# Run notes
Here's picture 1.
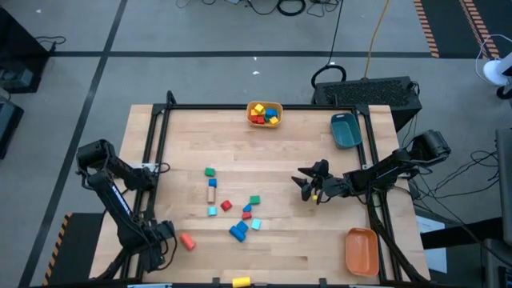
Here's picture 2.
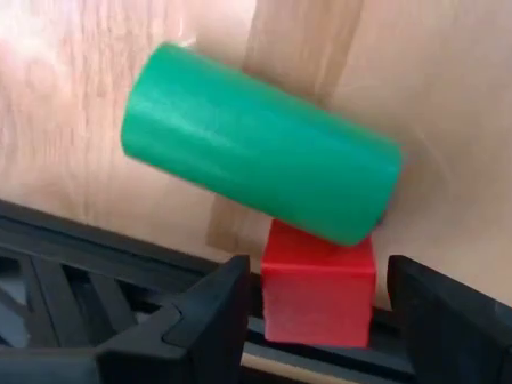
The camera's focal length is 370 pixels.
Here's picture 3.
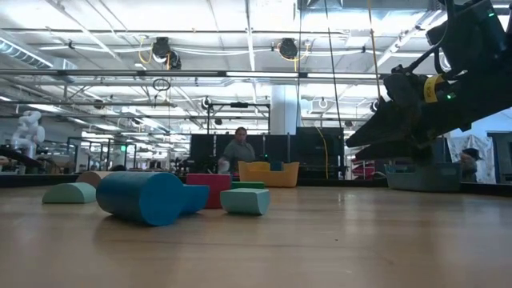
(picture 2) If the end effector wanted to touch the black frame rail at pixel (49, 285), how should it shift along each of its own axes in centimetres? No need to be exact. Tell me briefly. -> Head 8 cm to the left, 0 cm down and 0 cm back.
